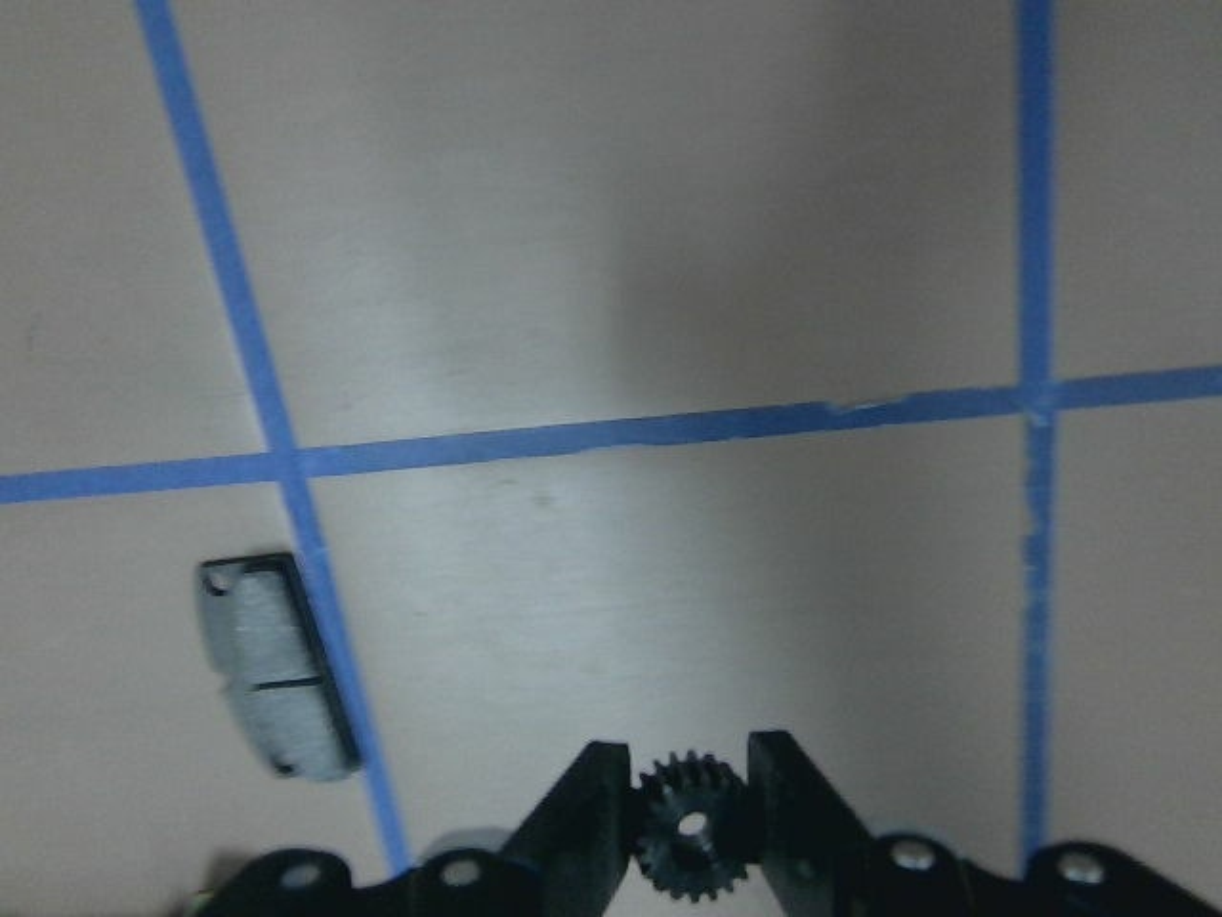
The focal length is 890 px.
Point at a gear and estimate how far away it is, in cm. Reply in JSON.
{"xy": [680, 831], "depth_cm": 12.7}
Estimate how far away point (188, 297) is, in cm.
24.0
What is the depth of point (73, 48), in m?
0.220
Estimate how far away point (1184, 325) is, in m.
0.234
